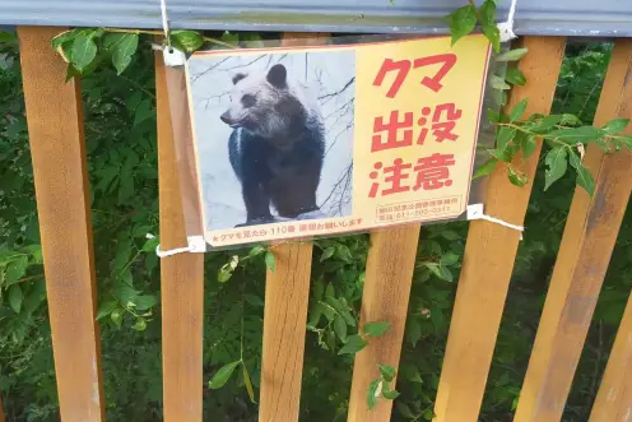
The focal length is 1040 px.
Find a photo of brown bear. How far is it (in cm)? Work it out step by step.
Location: (273, 135)
Endpoints: (264, 223), (282, 50)
Apparent size = √((282 − 264)² + (223 − 50)²) = 174 px
Physical size ≈ 24.7 cm
Distance = focal length × physical size / apparent size = 1040 × 24.7 / 174 = 147.6 cm
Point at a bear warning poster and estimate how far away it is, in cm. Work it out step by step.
Location: (334, 135)
Endpoints: (194, 158), (479, 112)
Apparent size = √((479 − 194)² + (158 − 112)²) = 289 px
Physical size ≈ 41.5 cm
Distance = focal length × physical size / apparent size = 1040 × 41.5 / 289 = 149.3 cm
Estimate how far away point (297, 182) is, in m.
1.522
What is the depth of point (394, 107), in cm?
148.2
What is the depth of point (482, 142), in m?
1.552
